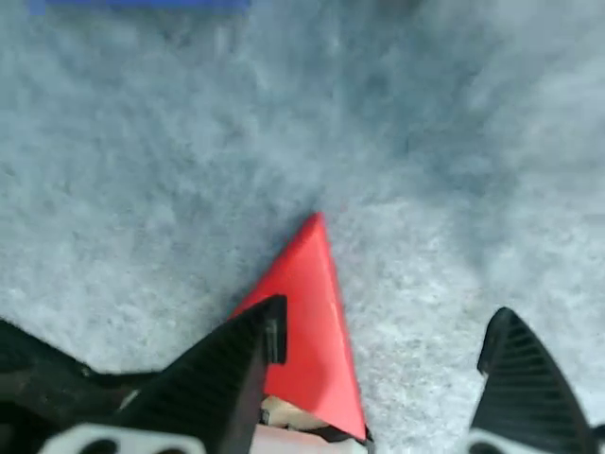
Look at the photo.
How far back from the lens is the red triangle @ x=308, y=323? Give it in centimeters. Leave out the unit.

13.0

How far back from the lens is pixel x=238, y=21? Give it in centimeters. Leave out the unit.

9.6

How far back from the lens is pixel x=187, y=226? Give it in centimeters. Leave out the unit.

12.4

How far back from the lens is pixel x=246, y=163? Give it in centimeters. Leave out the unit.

11.3

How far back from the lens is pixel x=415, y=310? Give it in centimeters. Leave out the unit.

13.5

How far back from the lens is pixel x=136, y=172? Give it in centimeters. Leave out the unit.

11.6

